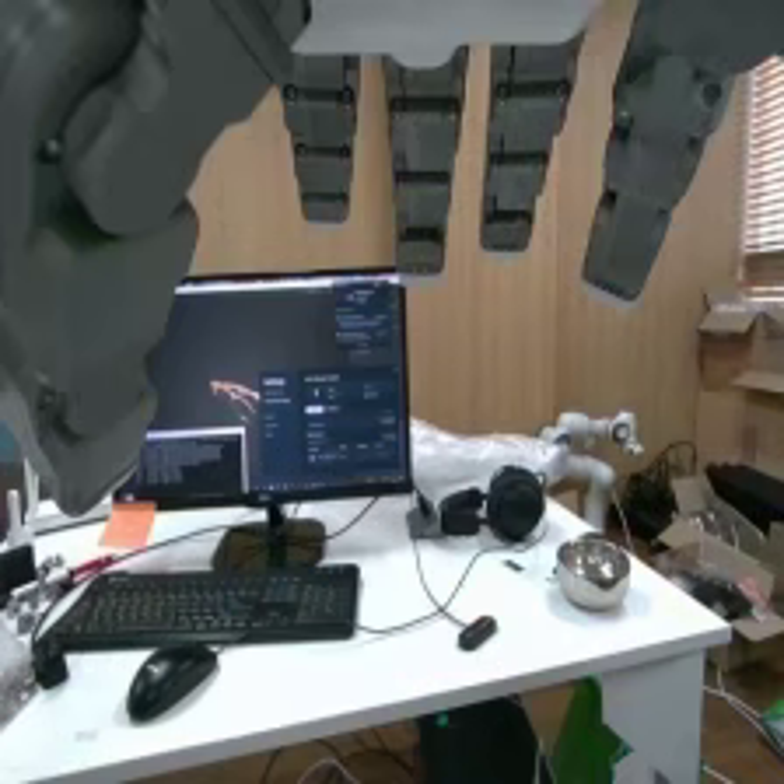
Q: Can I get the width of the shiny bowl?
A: 0.107 metres
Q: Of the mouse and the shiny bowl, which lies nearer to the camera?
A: the mouse
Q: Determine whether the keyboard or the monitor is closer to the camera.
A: the keyboard
